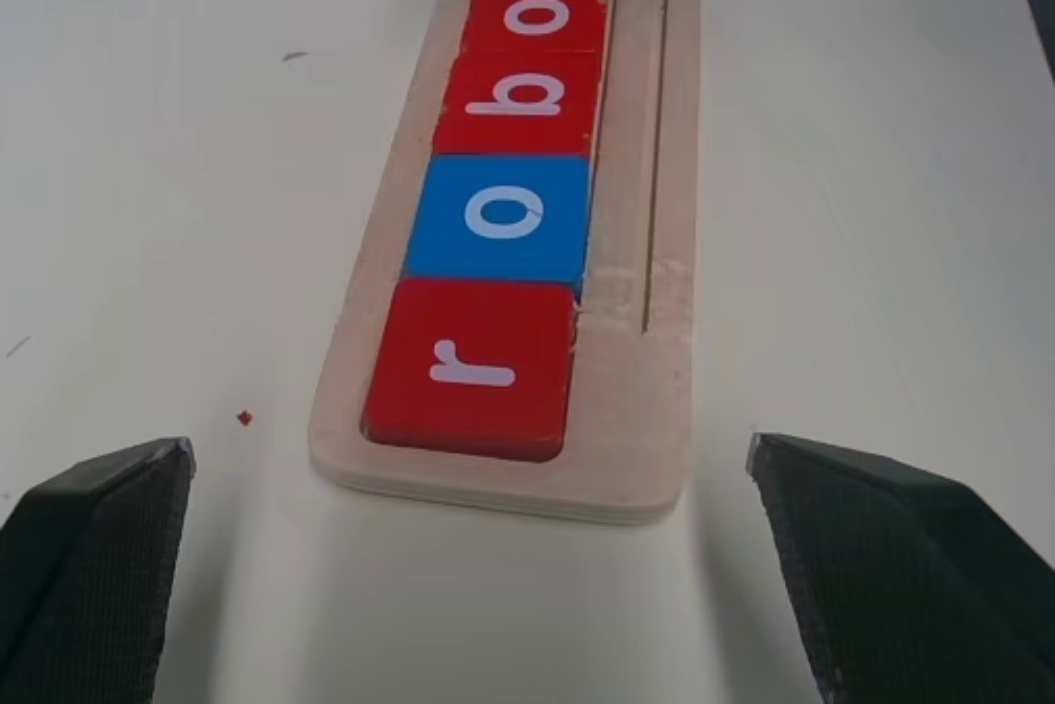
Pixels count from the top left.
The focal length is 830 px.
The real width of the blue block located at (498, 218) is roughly 0.029 m.
